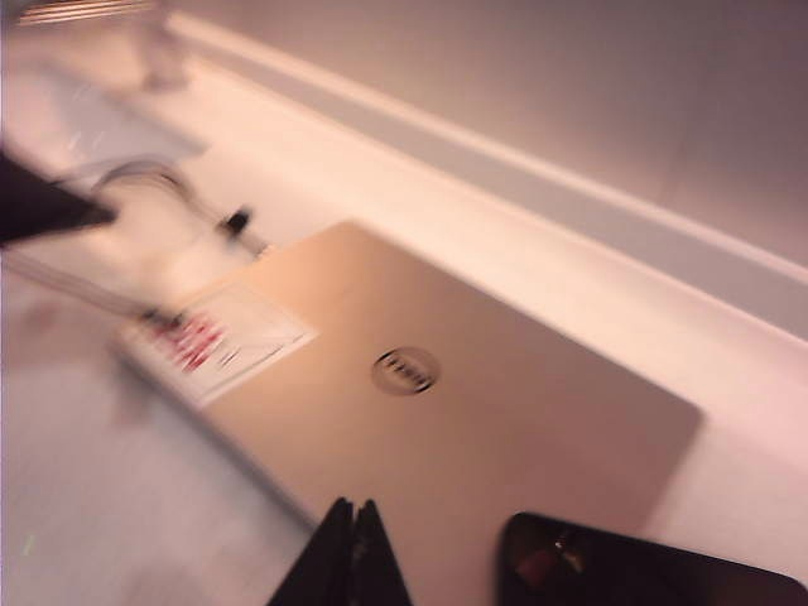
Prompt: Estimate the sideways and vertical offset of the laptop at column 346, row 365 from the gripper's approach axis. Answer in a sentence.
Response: Move 3.8 centimeters to the left and 14.8 centimeters down.

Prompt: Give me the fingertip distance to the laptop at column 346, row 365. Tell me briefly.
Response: My estimate: 27.8 centimeters.

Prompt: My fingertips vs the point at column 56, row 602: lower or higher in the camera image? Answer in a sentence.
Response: In the camera image, the fingertips appear higher than the point at column 56, row 602.

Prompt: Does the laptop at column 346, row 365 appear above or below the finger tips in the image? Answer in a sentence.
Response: In the image, the laptop at column 346, row 365 is above the finger tips.

